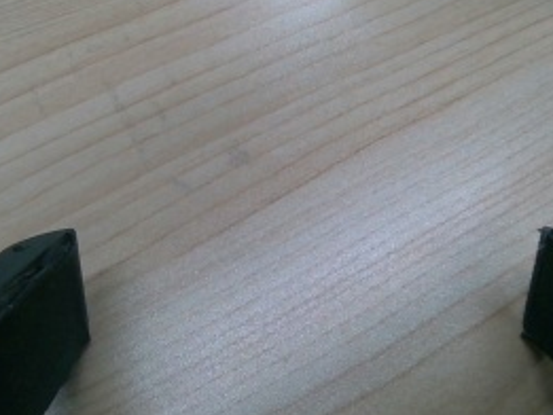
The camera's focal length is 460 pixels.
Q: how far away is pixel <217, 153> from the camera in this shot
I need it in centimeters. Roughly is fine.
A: The depth is 12 centimeters.
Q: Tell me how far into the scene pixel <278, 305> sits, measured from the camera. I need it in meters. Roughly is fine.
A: I'd say 0.10 meters.
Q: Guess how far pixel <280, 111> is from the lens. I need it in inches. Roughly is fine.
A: Maybe 5 inches.
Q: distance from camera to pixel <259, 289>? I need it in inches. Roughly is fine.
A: It's roughly 4 inches from the lens.
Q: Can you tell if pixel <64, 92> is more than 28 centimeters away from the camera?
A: No.
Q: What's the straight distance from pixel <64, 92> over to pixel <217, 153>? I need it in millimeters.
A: roughly 48 millimeters
